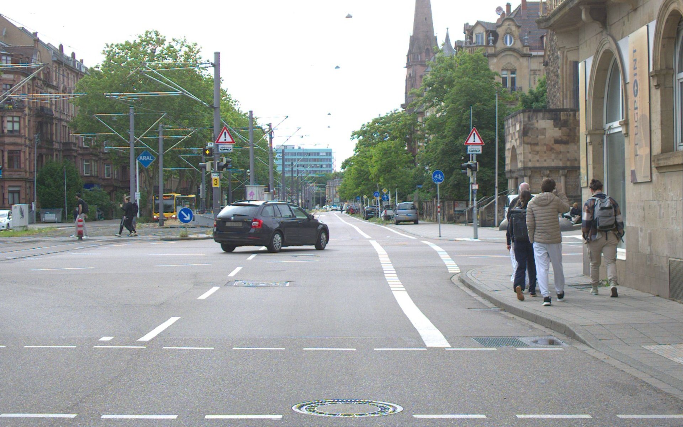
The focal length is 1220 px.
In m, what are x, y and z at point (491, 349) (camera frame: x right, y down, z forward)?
(1.56, 1.42, 12.43)

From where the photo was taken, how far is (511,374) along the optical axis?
414 inches

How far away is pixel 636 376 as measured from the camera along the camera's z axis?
10.5 m

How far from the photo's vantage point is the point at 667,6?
55.0ft

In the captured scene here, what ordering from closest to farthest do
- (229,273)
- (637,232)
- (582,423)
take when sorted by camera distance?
(582,423)
(637,232)
(229,273)

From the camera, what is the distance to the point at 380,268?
2762 cm

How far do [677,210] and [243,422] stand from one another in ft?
32.6

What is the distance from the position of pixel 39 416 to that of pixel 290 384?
2.25 meters

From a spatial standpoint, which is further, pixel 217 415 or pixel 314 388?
pixel 314 388

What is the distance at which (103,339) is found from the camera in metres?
13.0

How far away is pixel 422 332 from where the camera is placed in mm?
14193

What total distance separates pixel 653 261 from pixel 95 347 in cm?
897

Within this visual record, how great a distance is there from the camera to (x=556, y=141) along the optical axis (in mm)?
71877

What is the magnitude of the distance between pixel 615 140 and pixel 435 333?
27.0 ft

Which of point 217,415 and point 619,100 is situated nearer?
point 217,415

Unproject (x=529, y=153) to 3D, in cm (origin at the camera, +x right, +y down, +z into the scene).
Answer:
(1143, -332, 7322)

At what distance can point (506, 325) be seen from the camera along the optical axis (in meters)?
15.2

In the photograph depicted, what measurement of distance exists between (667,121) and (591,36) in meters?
5.20

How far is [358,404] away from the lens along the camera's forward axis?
8842 millimetres

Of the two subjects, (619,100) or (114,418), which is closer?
(114,418)

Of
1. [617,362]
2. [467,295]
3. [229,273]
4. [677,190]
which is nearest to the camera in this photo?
[617,362]

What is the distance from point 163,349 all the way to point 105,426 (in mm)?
4047

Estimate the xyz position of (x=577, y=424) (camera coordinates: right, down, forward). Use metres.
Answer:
(1.59, 1.43, 8.15)
